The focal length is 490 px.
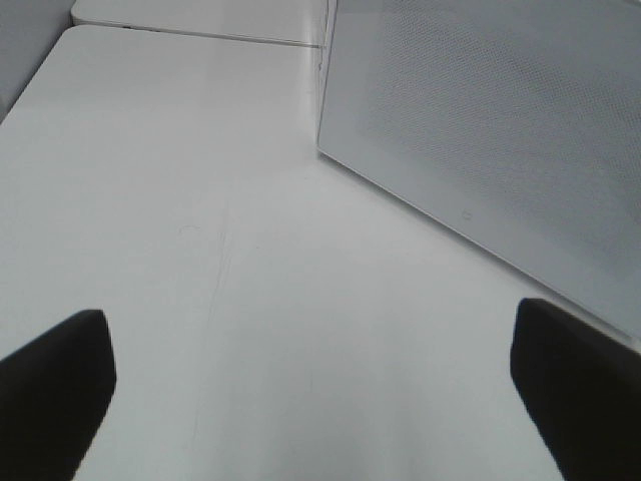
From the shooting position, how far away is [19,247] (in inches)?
17.01

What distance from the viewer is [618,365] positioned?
3.45 inches

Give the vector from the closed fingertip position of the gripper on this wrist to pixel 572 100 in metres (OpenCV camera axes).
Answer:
(0.152, -0.103, 0.179)

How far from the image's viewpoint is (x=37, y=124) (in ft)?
1.77

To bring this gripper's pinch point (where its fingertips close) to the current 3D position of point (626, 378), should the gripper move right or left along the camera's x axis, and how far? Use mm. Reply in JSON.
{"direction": "right", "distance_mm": 51}

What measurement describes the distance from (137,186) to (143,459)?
0.26m

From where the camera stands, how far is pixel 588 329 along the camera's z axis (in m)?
0.10

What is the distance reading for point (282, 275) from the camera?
442 millimetres

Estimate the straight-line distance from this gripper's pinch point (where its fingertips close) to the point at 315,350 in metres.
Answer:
0.28

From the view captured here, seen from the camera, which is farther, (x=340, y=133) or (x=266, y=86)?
(x=266, y=86)

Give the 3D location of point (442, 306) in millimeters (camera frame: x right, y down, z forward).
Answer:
(109, 77, 437)

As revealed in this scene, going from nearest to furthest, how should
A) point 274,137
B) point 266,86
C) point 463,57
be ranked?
point 463,57 → point 274,137 → point 266,86

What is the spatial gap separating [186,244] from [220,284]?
0.06 metres

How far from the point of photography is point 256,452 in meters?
0.34

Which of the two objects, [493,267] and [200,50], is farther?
[200,50]

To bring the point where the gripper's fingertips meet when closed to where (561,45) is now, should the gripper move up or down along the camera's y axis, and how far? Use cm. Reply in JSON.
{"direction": "up", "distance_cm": 13.1}

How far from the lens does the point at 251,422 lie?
354 mm

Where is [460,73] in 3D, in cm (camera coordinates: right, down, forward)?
(10.0, -10.3, 35.2)

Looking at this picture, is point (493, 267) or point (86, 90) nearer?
point (493, 267)

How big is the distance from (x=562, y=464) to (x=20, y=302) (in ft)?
1.35

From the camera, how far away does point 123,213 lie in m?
0.47

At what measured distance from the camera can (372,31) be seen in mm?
406

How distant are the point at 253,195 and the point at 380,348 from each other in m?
0.20

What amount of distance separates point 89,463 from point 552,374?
1.057 ft

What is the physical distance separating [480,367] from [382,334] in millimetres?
82

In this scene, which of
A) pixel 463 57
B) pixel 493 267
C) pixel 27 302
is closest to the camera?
pixel 463 57

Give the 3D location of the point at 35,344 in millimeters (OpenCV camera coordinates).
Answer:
(-56, 25, 98)
